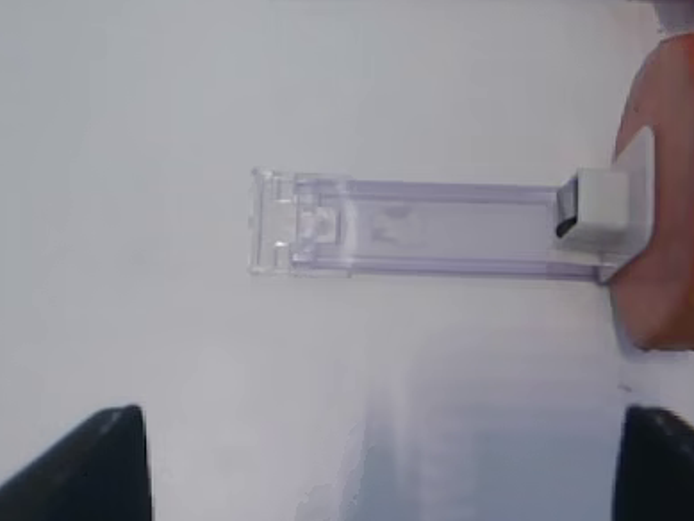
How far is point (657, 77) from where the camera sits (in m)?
0.257

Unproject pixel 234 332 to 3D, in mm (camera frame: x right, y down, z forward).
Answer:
(-39, 25, 308)

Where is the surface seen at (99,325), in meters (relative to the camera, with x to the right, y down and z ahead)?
(-0.087, 0.023, 0.311)

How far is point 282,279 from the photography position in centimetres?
31.2

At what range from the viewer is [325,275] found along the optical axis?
311 millimetres

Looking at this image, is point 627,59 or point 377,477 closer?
point 377,477

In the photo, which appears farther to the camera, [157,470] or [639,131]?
[157,470]

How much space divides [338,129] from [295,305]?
6.8 cm

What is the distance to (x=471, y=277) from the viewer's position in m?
0.310

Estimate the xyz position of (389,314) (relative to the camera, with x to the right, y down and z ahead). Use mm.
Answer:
(15, 19, 308)

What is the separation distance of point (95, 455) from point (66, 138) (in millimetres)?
246

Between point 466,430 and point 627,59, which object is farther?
point 627,59

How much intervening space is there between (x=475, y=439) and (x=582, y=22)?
0.532 ft

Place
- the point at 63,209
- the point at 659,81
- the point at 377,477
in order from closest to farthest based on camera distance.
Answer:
1. the point at 659,81
2. the point at 377,477
3. the point at 63,209

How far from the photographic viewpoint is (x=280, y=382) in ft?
0.997

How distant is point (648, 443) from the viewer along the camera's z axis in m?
0.105

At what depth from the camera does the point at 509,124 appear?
322 millimetres

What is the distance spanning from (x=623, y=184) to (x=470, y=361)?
8.0cm

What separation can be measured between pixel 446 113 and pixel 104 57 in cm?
13.1

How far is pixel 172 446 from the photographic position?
0.300m

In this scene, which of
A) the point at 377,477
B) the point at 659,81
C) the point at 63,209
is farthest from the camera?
the point at 63,209

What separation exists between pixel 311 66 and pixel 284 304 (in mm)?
91

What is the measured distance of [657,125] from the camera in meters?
0.255
